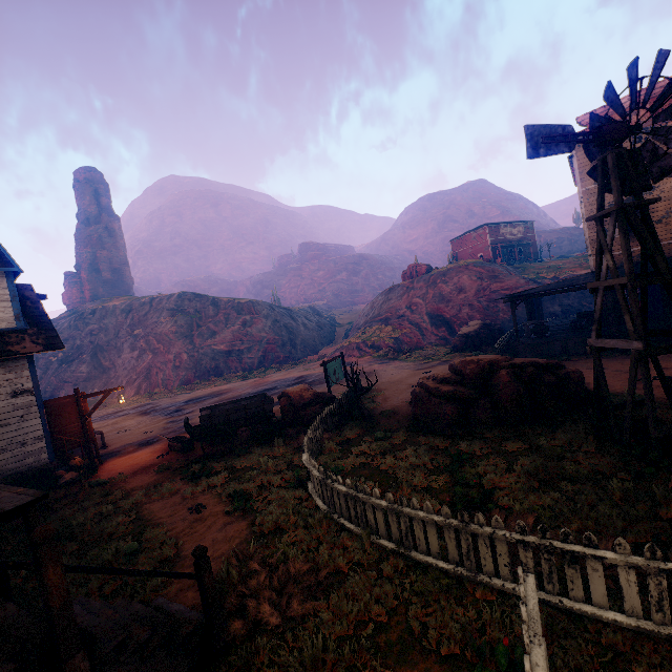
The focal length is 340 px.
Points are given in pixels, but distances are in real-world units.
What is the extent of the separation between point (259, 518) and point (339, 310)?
6030cm

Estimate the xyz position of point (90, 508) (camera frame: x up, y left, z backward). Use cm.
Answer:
(-502, 713, -977)

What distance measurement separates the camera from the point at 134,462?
44.3 feet

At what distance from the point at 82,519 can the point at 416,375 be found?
16.7m

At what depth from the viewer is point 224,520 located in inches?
304

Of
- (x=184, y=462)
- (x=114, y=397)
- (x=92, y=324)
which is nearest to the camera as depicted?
(x=184, y=462)

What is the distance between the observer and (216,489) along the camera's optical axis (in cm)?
933

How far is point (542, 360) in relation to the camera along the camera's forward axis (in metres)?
11.0

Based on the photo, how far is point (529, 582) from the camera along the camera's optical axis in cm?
359

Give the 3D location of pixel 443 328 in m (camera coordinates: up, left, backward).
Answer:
(0.80, -10.91, -34.06)

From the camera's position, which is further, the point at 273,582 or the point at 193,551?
the point at 273,582

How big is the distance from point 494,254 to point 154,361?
161 ft

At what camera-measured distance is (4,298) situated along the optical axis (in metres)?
11.7

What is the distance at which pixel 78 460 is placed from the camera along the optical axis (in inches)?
522

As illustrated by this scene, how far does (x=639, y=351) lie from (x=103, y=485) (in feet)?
51.5

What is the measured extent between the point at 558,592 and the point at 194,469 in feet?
33.2

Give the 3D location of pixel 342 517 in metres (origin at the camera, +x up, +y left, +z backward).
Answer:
(-3.63, -0.14, -6.74)

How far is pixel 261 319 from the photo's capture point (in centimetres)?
4525

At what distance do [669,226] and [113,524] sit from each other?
26.8 meters

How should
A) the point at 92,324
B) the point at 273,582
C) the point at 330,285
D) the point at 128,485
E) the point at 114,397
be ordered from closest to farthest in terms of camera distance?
the point at 273,582
the point at 128,485
the point at 114,397
the point at 92,324
the point at 330,285

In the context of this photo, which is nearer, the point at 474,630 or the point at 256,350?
the point at 474,630

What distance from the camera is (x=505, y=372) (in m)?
10.0
